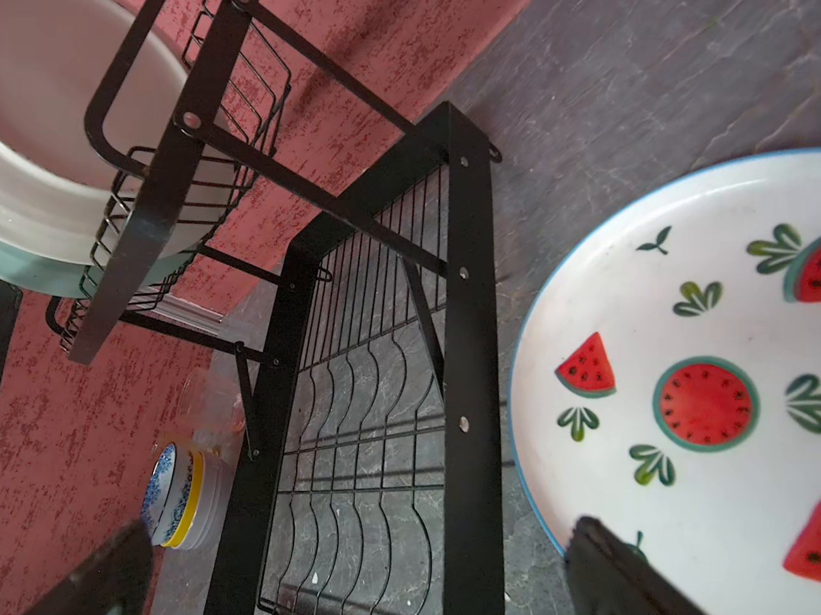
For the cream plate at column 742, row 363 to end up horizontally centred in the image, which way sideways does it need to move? left
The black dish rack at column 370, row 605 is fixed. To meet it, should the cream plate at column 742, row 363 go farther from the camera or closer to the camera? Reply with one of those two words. farther
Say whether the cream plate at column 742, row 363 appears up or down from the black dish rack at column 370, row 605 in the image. up
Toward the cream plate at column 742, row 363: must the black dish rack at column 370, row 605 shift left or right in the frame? right
